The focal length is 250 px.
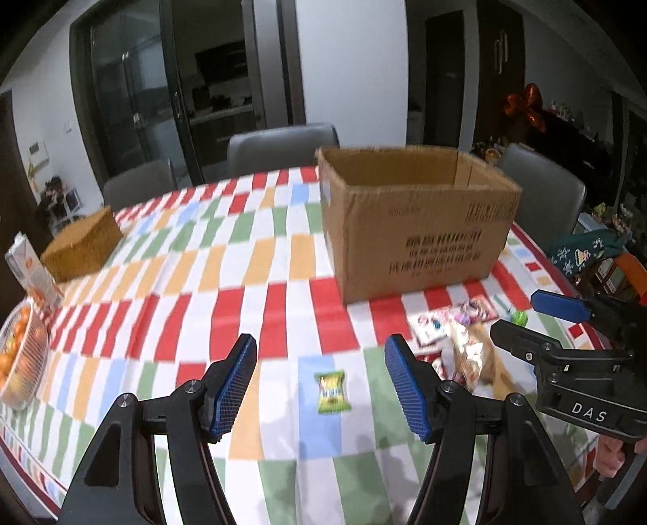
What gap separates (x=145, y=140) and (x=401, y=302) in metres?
1.804

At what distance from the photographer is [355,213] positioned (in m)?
0.212

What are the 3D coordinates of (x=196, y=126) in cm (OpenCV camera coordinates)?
(-166.6, -200.5, 260.8)

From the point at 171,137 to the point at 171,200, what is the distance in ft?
3.453

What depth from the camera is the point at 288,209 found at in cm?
48.6

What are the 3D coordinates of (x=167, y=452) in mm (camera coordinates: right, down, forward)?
(-158, 184, 170)

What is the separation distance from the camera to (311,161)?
2.406 ft

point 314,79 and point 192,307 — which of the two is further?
point 314,79

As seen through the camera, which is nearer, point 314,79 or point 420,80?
point 314,79

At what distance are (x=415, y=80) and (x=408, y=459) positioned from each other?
3868 mm

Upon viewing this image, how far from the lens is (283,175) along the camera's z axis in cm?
63.2

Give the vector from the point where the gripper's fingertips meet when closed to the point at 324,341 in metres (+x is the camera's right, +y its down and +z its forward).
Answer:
(0.005, 0.039, 0.139)

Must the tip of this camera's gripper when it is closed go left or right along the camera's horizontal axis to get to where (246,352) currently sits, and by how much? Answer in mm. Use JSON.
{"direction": "left", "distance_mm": 32}

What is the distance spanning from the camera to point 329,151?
0.990 ft

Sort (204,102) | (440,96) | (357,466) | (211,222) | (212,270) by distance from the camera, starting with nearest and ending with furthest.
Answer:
(357,466)
(212,270)
(211,222)
(440,96)
(204,102)

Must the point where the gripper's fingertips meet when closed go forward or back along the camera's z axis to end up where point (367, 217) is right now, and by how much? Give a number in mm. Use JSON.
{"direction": "forward", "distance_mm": 86}

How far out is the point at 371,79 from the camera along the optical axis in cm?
102.4

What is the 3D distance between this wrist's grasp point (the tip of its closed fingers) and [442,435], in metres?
0.085

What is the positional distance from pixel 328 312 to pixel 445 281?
0.523 ft

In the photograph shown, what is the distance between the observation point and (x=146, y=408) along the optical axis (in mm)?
62

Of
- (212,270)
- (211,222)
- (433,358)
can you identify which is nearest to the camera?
(433,358)

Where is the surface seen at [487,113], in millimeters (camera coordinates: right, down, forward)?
(1664, -1608, 1662)

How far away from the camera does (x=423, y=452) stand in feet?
0.558

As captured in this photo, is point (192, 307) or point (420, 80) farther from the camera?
point (420, 80)

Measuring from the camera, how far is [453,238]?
0.247 meters

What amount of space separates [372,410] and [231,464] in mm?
146

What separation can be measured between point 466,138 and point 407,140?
1.142 meters
